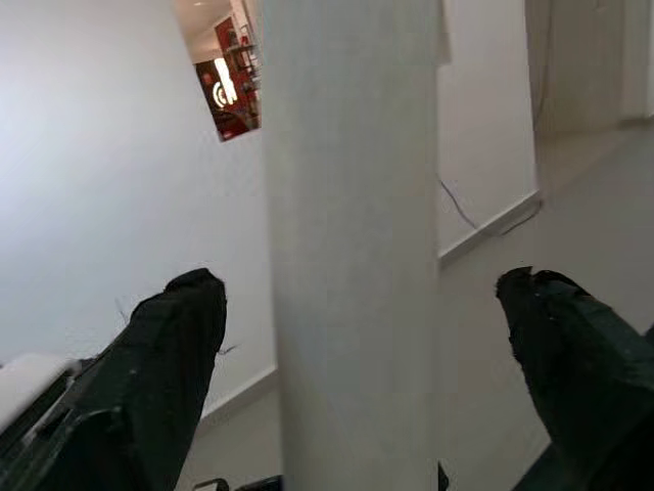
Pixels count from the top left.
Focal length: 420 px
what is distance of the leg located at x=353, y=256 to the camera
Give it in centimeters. The camera sees the leg located at x=353, y=256 at a depth of 8.1 centimeters.
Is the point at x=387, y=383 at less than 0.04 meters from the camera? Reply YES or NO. NO
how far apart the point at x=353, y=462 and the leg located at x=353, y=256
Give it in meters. A string stretched from the point at x=353, y=462 to the leg located at x=353, y=256 would measure 0.043 meters.
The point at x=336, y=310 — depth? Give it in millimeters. The distance from the camera to the point at x=336, y=310 is 83 millimeters.
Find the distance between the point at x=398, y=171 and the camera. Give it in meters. Measured from the camera, the point at x=398, y=171 is 0.081 meters away.
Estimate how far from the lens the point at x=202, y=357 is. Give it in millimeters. The point at x=202, y=357 is at a depth of 86 millimeters.
